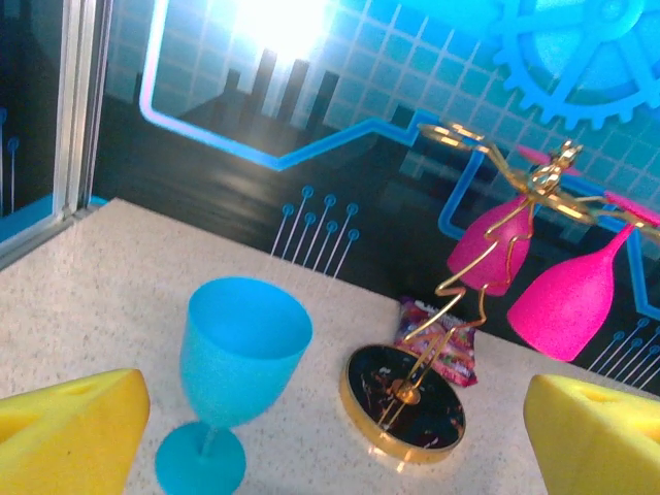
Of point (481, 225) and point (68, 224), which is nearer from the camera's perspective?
point (481, 225)

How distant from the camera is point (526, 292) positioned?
455mm

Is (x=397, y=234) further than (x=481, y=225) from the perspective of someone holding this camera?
Yes

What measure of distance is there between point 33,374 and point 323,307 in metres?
0.352

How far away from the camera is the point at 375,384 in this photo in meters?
0.467

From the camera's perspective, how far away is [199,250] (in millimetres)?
604

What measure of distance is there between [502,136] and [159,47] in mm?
488

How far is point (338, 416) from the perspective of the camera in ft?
1.425

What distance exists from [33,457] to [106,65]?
625 mm

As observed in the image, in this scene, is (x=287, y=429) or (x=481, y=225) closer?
(x=287, y=429)

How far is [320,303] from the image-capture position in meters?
0.600

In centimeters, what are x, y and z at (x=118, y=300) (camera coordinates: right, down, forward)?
(-24.4, 6.2, 45.9)

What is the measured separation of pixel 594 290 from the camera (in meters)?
0.398

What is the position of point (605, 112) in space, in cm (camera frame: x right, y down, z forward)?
(37.3, -18.1, 53.7)

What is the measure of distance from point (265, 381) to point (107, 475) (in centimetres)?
16.8

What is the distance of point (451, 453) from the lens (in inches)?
17.56

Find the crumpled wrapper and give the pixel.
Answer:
(437,340)

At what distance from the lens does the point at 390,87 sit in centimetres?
54.2
